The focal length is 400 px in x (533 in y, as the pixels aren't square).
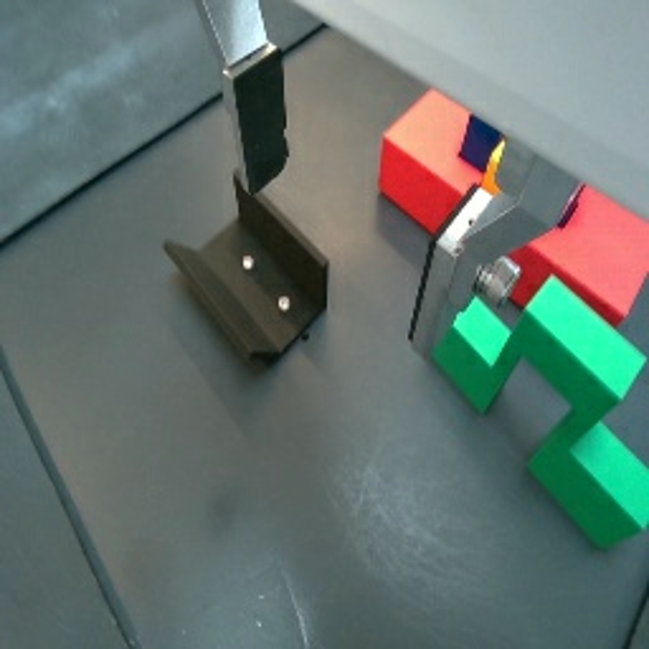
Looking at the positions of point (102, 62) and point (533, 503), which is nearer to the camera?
point (533, 503)

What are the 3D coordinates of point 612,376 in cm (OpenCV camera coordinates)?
(16.3, 2.2, 21.7)

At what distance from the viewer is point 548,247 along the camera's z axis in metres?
0.317

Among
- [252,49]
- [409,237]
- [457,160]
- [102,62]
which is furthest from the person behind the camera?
[102,62]

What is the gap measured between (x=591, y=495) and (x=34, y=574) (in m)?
0.355

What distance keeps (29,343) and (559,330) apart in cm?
41.4

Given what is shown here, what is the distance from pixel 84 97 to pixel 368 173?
317 mm

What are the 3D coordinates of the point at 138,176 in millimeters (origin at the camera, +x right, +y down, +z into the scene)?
(-199, -124, 437)

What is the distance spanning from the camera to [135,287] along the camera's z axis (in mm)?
372

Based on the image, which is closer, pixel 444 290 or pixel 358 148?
pixel 444 290

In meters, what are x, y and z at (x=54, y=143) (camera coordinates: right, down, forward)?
(-0.279, -0.144, 0.416)

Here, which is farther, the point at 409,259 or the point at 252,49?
the point at 409,259

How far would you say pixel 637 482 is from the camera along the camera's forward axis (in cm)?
24.7

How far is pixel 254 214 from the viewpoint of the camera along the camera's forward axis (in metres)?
0.370

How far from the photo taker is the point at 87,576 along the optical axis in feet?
0.850

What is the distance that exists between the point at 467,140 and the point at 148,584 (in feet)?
1.207

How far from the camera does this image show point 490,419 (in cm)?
31.4

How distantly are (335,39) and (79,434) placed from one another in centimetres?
48.9

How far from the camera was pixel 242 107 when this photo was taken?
0.152 meters

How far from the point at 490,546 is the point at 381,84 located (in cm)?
42.0

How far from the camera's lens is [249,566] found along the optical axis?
27.0 centimetres

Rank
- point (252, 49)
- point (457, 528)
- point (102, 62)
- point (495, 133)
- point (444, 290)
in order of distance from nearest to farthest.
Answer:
1. point (444, 290)
2. point (252, 49)
3. point (457, 528)
4. point (495, 133)
5. point (102, 62)

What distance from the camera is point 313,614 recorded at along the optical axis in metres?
0.258
